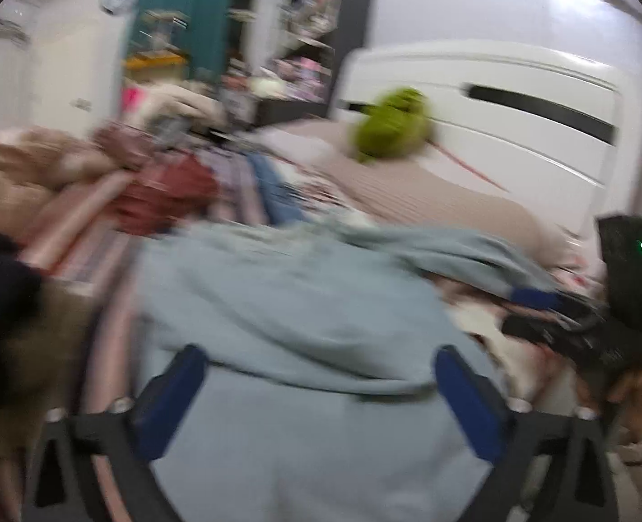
> Distance of pixel (427,54) from camera < 160 centimetres?
Yes.
> What's the range from the camera to pixel (366,443)? (Unit: centimetres) Round it. Just the number.
19
> What is the distance between the camera and pixel (349,269)? (Unit: centimetres) Round it. Just the number.
40
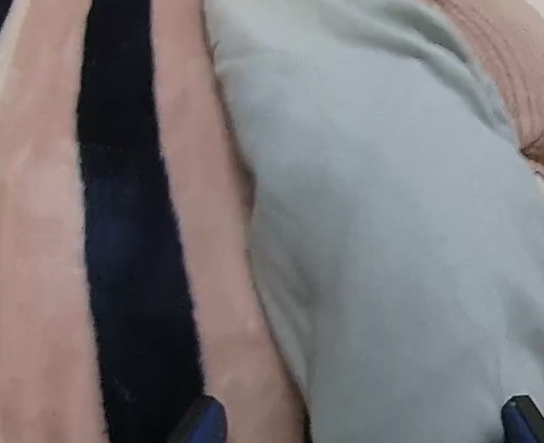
> Distance of pixel (402,440) from camera < 15 centimetres?
Yes.
> What's the range from the camera to pixel (525,129)? (Unit: centimetres) Round it. Just the number.
34
> What is the distance between the camera and pixel (401,435)? (Unit: centimetres) Round it. Just the number.
10
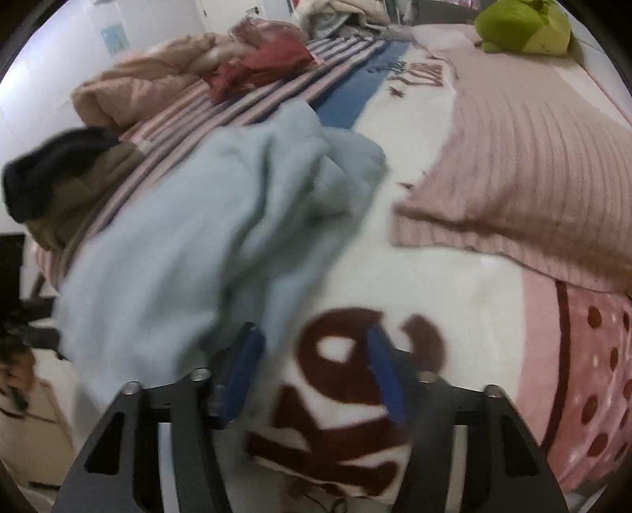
> Distance of pixel (187,148) from camera < 62 centimetres?
Yes.
> What's the range from the camera to pixel (164,145)? (Unit: centimetres) Round it. Just the number.
33
> What is the distance between the camera and pixel (193,398)? (Unit: centimetres) Round it. Just the number.
6
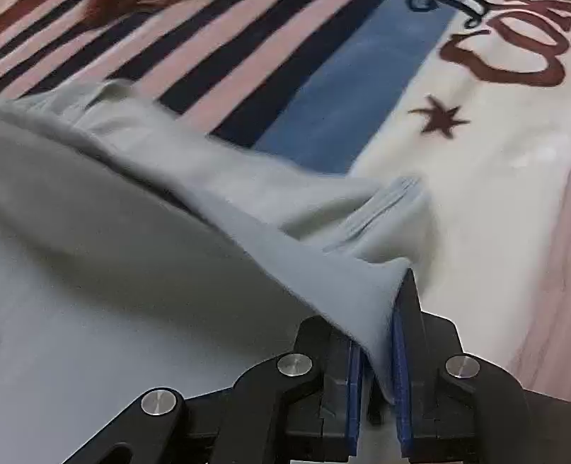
> Distance of pixel (155,441) from camera < 3 centimetres?
No.
> What's the range from the camera to pixel (222,94)? (Unit: centimetres) Round it. Just the number.
29
> What is the distance between the camera and pixel (344,335)? (Unit: centimetres) Round it. Just the number.
9
